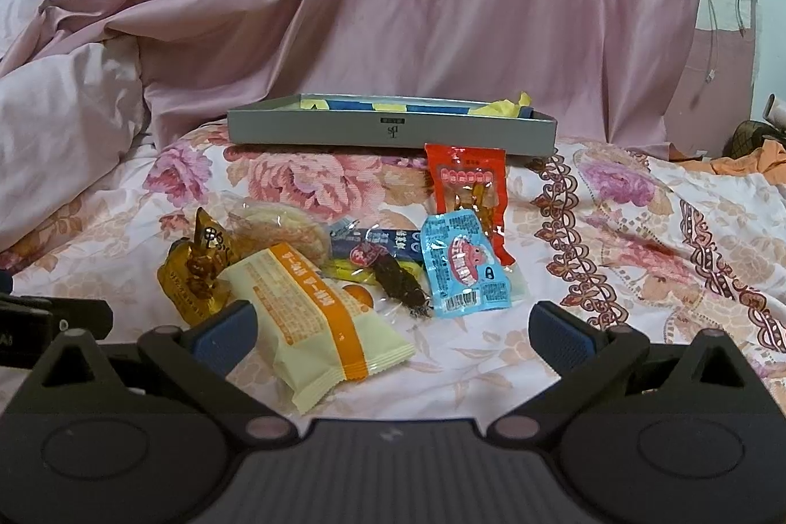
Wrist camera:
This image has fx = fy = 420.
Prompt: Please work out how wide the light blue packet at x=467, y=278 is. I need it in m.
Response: I'd estimate 0.059 meters.

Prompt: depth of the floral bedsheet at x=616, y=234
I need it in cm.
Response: The camera is 40.0 centimeters from the floral bedsheet at x=616, y=234.

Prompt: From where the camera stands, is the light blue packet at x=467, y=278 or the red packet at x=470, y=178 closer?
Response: Pretty sure it's the light blue packet.

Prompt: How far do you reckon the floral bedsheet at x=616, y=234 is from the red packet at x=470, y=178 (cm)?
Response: The distance is about 17.1 centimeters.

